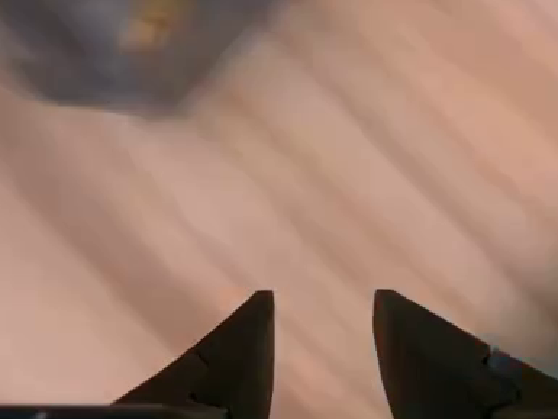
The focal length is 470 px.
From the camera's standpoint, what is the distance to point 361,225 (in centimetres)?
22.7

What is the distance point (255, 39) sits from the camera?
23.0cm

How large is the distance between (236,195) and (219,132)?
3.2 cm

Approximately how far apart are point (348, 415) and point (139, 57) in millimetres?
204

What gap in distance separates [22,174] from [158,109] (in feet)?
0.255

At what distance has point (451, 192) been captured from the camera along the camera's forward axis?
0.224 m

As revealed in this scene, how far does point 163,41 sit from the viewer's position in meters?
0.233

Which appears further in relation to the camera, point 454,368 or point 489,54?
point 489,54

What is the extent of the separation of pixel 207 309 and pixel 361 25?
0.514ft

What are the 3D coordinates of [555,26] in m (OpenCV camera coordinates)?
(0.130, -0.086, 0.221)

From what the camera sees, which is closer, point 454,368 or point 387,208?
point 454,368

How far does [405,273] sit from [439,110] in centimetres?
7.9

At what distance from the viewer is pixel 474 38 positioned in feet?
0.733

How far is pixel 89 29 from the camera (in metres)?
0.238

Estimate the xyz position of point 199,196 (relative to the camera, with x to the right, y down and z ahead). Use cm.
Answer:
(-3.9, -0.6, 23.3)

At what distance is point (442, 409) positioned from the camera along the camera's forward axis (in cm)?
7.2

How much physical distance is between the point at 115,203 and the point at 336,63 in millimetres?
129

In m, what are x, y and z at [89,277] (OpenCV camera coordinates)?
(-0.096, 0.034, 0.237)

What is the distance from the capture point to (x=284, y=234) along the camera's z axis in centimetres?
23.0

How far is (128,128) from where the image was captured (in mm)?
236

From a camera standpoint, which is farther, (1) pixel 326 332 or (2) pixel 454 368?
(1) pixel 326 332
